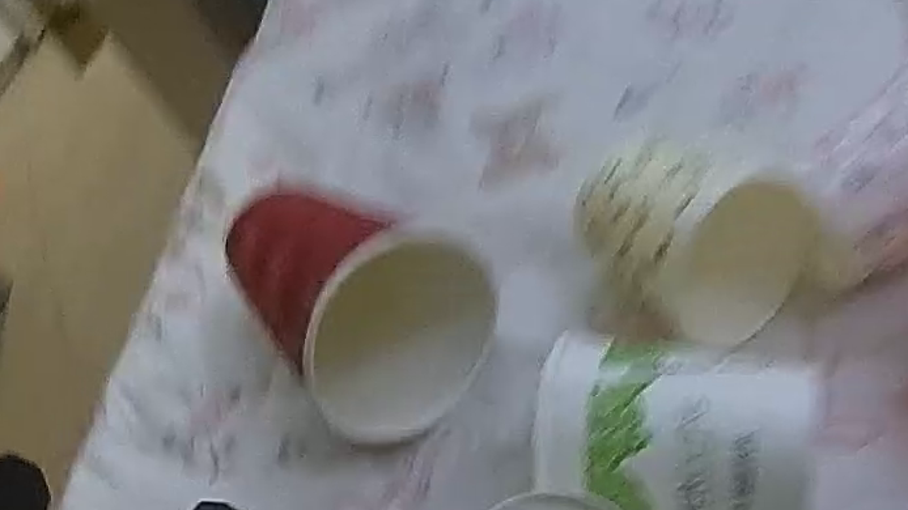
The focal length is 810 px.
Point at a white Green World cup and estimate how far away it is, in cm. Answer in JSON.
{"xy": [700, 442], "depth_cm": 22.7}
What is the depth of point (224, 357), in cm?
36.6
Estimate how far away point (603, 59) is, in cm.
43.0
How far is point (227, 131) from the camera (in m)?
0.459
